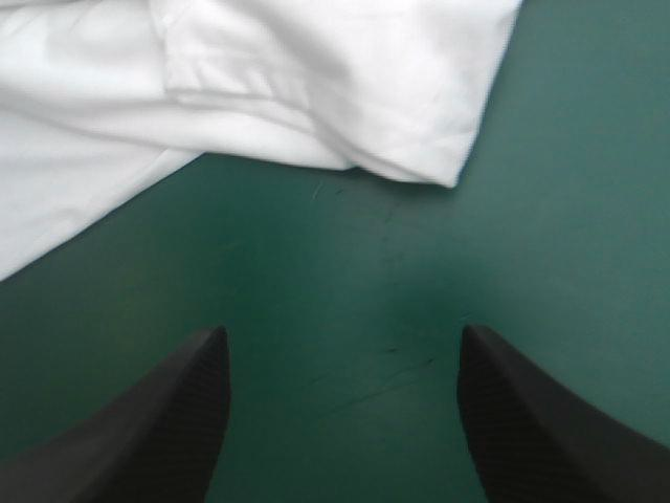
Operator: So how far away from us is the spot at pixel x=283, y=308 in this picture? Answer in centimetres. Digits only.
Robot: 28.7
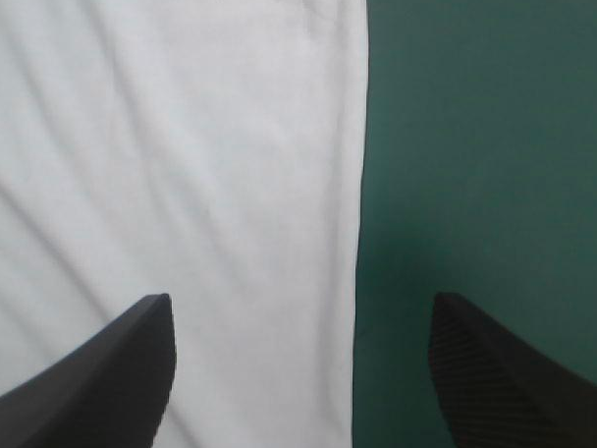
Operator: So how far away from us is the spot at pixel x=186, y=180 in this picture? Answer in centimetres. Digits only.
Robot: 26.4
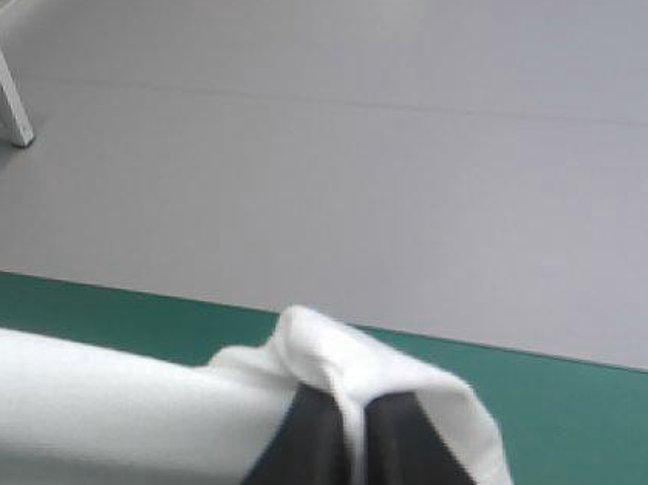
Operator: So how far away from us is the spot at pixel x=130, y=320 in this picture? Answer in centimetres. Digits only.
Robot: 78.6
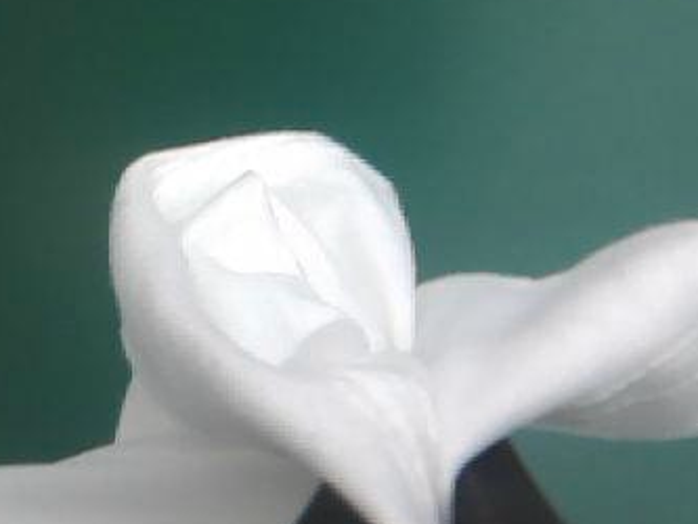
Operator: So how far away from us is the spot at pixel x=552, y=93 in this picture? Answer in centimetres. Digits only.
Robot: 54.7
